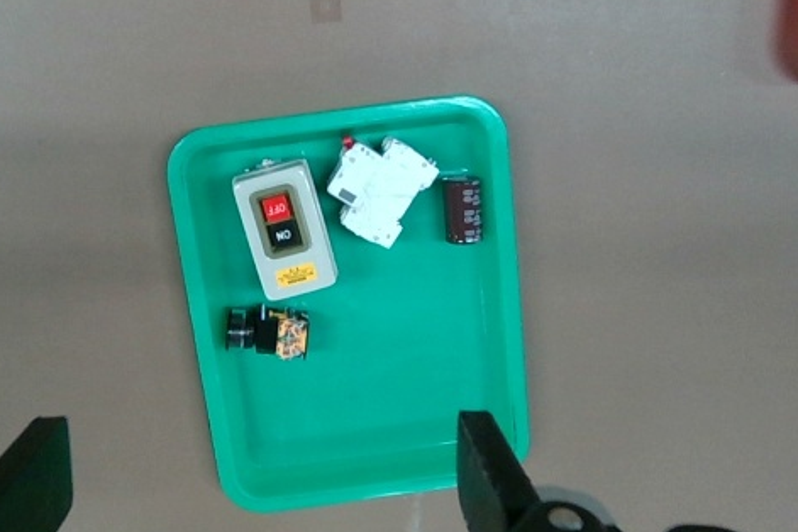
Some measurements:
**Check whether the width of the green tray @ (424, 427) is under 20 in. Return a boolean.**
True

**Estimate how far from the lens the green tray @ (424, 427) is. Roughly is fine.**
58 cm.

